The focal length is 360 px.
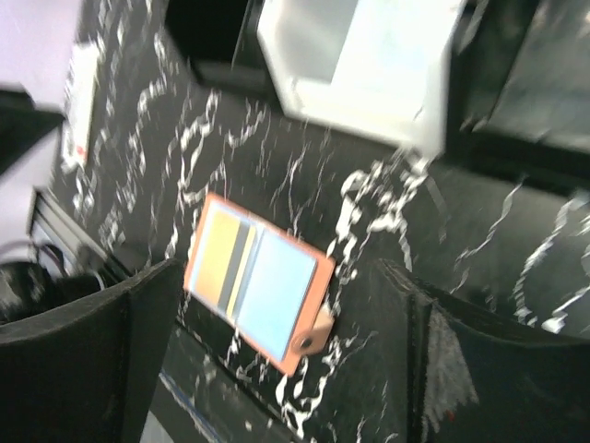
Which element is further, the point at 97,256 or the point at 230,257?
the point at 97,256

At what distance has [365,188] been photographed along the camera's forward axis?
262 mm

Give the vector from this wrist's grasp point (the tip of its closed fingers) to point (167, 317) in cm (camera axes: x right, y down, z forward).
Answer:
(-3.6, 1.5, -2.6)

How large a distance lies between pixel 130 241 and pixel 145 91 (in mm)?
188

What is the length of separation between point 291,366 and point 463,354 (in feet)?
0.817

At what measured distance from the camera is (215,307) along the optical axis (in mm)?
355

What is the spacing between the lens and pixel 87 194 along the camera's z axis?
54.1 centimetres

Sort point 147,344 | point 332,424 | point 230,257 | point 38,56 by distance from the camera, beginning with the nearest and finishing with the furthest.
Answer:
1. point 147,344
2. point 332,424
3. point 230,257
4. point 38,56

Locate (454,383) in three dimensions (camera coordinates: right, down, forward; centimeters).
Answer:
(3.1, 3.1, 7.0)

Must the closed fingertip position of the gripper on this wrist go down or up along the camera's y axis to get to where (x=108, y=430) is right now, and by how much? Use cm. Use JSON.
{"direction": "down", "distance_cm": 3.1}

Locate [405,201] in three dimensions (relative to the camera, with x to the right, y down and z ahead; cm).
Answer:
(7.4, -1.6, 24.5)

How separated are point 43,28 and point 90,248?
13.88 inches

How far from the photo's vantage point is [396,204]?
24.8 cm

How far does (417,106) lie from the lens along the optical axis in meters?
0.193

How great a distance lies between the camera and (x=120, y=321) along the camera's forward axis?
8.9 centimetres

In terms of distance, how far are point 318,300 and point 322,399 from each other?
7.8 centimetres

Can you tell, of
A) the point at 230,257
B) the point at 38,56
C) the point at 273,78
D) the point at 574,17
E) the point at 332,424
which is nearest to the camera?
the point at 574,17

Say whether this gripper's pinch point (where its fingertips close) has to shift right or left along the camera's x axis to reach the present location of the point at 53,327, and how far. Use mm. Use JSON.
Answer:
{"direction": "left", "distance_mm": 44}

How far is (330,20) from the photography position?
250 millimetres

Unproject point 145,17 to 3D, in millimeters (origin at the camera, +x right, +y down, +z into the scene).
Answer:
(-188, -259, 448)

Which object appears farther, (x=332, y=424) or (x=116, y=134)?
(x=116, y=134)

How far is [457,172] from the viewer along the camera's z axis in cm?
22.5

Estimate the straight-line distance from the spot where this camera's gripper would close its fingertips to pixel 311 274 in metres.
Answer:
0.138

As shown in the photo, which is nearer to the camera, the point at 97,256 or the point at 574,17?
the point at 574,17

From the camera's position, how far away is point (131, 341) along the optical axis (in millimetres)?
95

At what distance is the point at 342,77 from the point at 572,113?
15.0cm
